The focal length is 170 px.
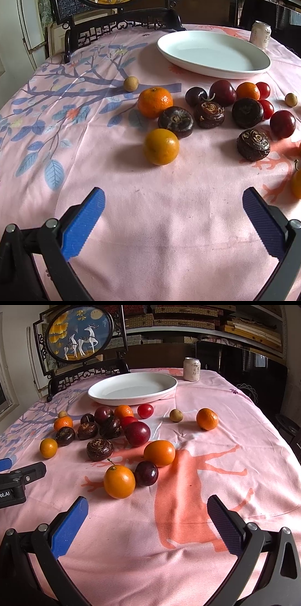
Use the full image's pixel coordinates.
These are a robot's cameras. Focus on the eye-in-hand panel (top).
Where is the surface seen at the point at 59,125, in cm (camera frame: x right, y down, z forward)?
(-14.2, -3.5, 23.2)

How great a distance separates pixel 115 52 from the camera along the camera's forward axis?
1.225 feet

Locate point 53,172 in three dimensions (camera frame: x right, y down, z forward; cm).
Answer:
(-11.8, 2.8, 18.0)

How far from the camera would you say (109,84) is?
0.929ft

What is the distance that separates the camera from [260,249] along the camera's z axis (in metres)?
0.109

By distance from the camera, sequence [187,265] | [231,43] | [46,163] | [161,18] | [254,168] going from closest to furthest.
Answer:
[187,265] < [254,168] < [46,163] < [231,43] < [161,18]

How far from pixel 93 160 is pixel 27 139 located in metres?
0.144

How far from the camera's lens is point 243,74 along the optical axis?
22.3 centimetres

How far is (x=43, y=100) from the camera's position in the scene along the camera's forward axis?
0.958 ft

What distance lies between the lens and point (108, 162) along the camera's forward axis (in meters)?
0.184

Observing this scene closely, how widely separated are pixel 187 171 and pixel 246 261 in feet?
0.352

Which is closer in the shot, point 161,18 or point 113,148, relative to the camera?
point 113,148

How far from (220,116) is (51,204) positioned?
22.3cm

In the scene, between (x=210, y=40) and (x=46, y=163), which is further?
(x=210, y=40)

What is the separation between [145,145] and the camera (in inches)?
6.53

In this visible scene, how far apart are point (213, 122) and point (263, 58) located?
25.9 cm

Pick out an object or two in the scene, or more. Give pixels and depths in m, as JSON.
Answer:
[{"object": "white oval plate", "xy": [255, 60], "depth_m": 0.293}, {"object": "drink can", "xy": [261, 34], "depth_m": 0.341}]

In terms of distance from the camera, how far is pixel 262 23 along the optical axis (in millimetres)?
332
